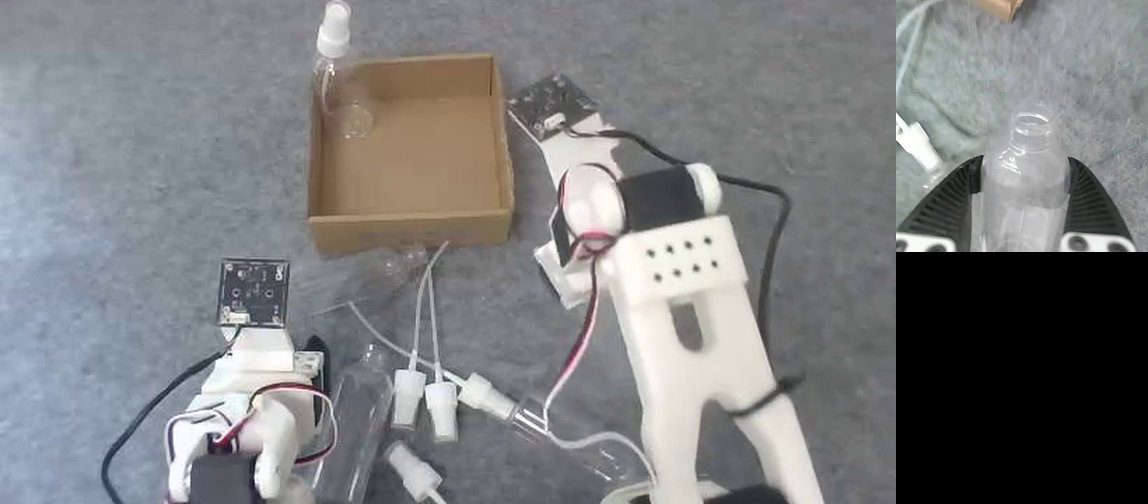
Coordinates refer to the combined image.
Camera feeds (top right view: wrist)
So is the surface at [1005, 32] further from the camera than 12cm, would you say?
yes
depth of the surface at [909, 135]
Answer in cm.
Looks like 20.6cm.
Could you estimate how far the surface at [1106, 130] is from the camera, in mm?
It's about 233mm away.
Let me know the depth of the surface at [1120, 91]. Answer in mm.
Approximately 224mm.
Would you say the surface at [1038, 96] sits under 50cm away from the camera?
yes
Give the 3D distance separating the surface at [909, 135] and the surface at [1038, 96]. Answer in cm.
The distance is about 11.9cm.
